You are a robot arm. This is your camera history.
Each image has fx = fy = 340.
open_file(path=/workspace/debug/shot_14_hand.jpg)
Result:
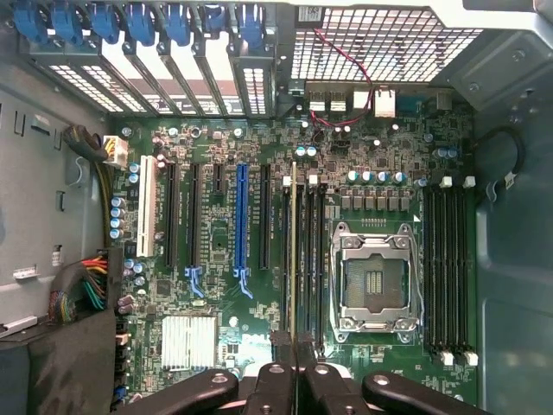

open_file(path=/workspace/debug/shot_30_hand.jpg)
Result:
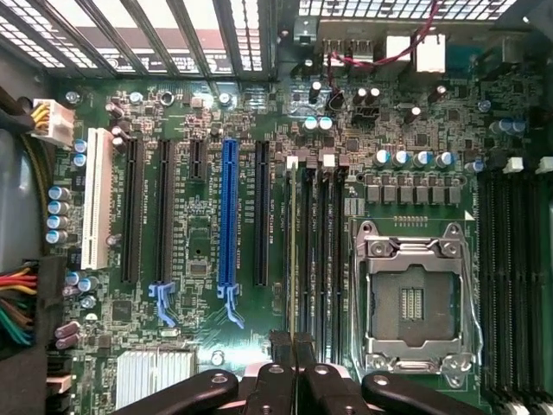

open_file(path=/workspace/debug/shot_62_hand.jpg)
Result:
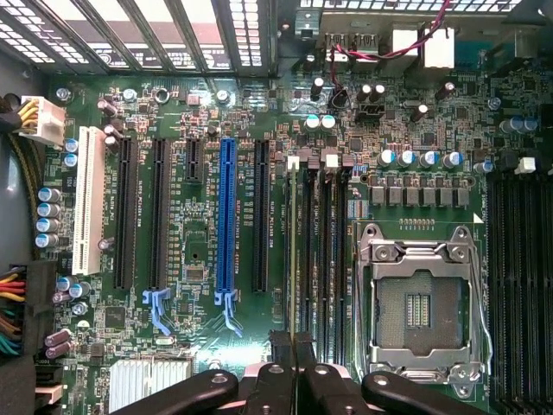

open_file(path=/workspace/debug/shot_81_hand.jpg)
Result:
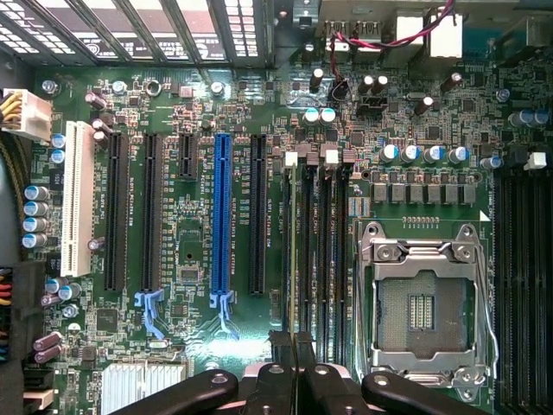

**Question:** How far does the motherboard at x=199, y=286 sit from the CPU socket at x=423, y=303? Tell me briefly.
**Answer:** My estimate is 13.0 cm.

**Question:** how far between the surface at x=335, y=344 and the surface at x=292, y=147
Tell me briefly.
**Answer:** Just about 11.7 cm.

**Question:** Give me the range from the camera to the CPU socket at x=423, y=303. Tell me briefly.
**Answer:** The camera is 19.5 cm from the CPU socket at x=423, y=303.

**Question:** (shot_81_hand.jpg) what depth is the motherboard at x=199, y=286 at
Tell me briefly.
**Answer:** Depth: 19.8 cm.

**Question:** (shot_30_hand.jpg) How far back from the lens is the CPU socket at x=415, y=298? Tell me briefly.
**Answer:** Around 21.3 cm.

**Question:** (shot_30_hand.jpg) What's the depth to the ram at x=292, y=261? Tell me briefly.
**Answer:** 20.7 cm, roughly.

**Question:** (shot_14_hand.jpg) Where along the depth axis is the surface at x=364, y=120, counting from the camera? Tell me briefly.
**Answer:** 30.5 cm, roughly.

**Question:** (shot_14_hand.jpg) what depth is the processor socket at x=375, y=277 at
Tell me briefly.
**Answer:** Its depth is about 29.4 cm.

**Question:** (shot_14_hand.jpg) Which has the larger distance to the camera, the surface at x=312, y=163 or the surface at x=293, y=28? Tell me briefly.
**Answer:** The surface at x=312, y=163 is more distant.

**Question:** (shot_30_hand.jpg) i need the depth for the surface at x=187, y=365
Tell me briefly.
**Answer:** Depth: 20.5 cm.

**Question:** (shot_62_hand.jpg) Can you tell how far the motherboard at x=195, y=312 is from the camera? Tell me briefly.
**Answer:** The depth is 20.5 cm.

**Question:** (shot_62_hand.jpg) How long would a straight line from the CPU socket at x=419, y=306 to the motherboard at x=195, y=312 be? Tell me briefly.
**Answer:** Roughly 13.5 cm in a straight line.

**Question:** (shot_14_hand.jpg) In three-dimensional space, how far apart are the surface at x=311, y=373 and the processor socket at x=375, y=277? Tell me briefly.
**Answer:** About 21.2 cm, straight-line.

